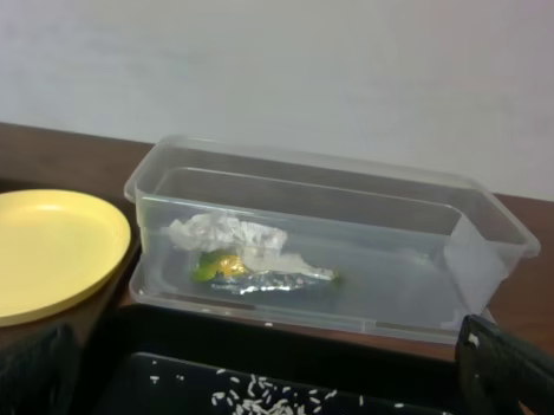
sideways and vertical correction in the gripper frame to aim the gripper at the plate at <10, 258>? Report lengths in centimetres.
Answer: left by 22.8 centimetres and down by 11.0 centimetres
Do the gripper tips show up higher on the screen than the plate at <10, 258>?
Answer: no
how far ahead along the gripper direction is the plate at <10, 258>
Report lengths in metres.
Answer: 0.222 metres
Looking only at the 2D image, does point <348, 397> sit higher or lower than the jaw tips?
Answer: lower
